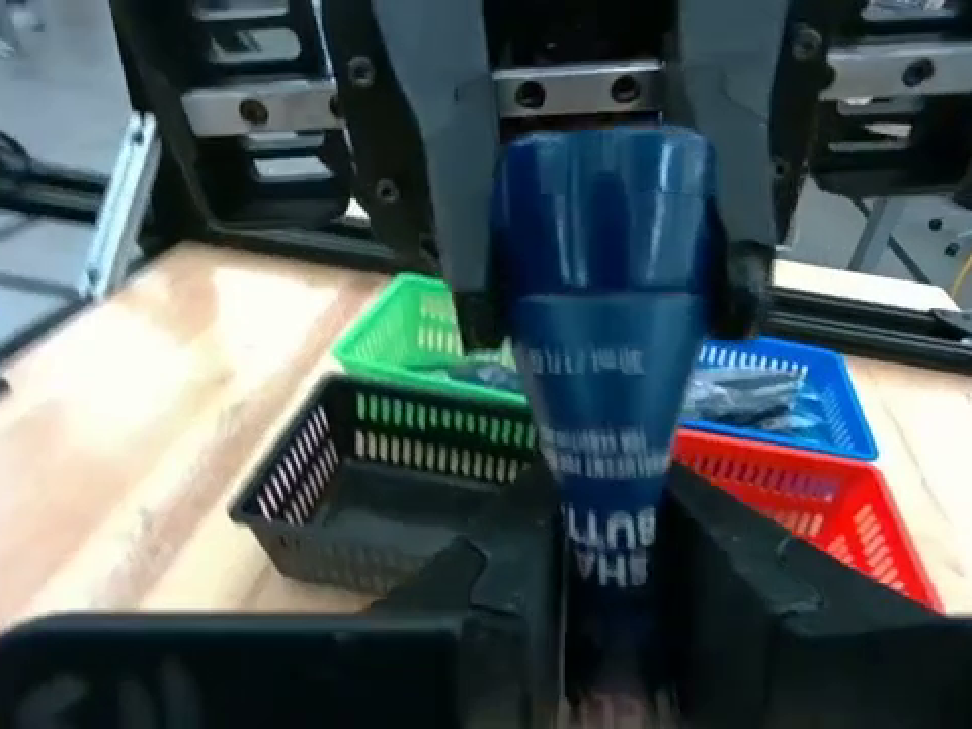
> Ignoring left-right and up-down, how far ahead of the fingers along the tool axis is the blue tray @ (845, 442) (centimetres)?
Approx. 21.8 cm.
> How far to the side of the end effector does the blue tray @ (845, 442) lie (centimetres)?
Right: 15.4 cm.
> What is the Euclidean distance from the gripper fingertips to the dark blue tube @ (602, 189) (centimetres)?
Approx. 5.4 cm.
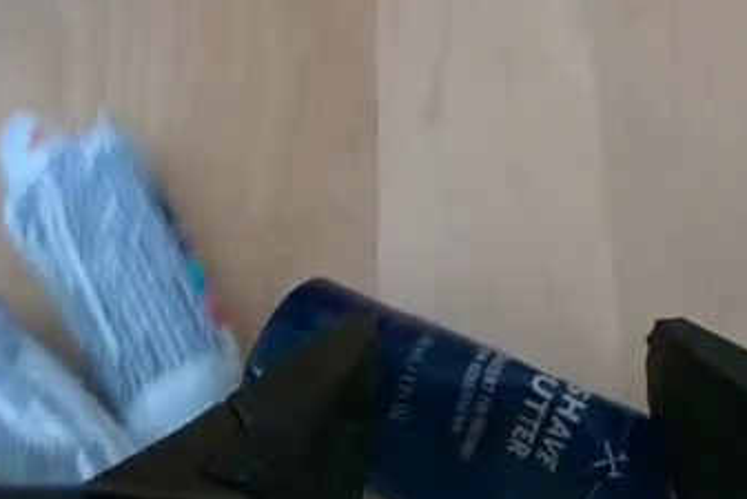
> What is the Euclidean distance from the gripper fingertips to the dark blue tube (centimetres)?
Approx. 1.8 cm.
